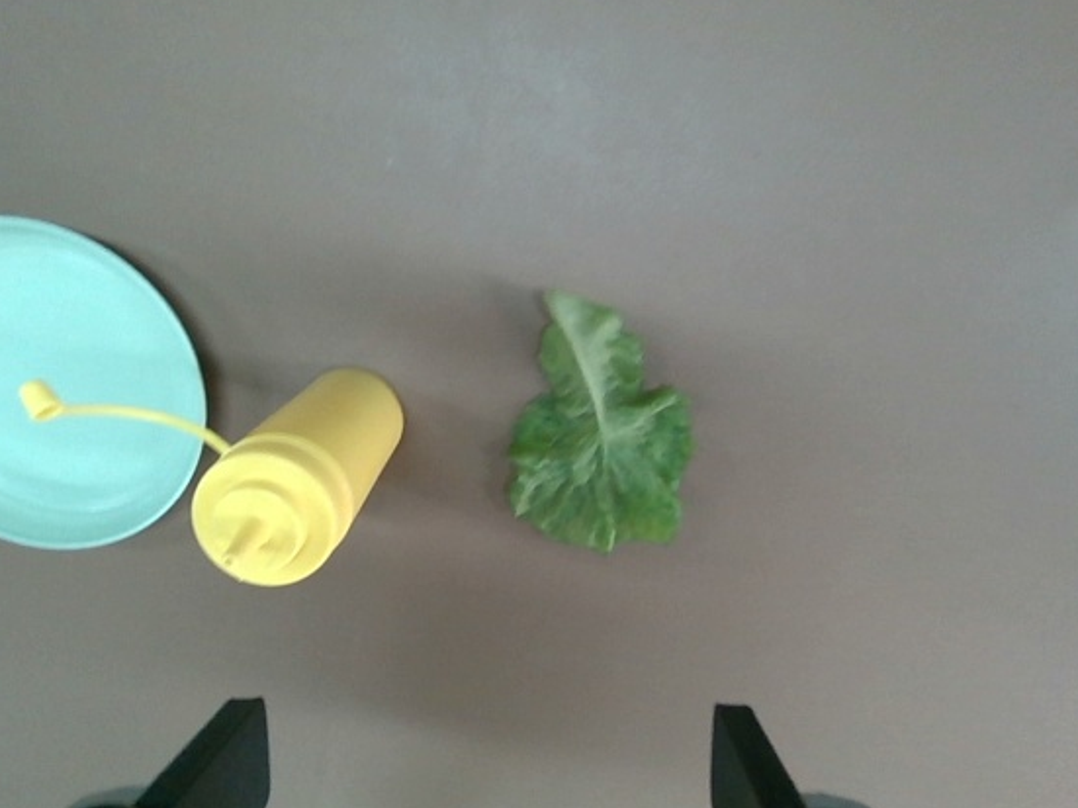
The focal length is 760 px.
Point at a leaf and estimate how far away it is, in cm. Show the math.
Position in the image: (601, 445)
Edge pixels: (581, 545), (629, 333)
Apparent span = sqrt((629 - 581)**2 + (545 - 333)**2) = 217 px
Actual span ~ 14.1 cm
Distance from the camera = focal length * actual span / apparent span = 760 * 14.1 / 217 = 49.4 cm
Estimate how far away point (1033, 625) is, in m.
0.53
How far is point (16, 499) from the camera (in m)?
0.47
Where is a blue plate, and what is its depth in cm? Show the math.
Position in the image: (22, 298)
Edge pixels: (60, 227), (60, 548)
Apparent span = 548 - 227 = 321 px
Actual span ~ 19.7 cm
Distance from the camera = focal length * actual span / apparent span = 760 * 19.7 / 321 = 46.6 cm
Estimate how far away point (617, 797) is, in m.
0.57
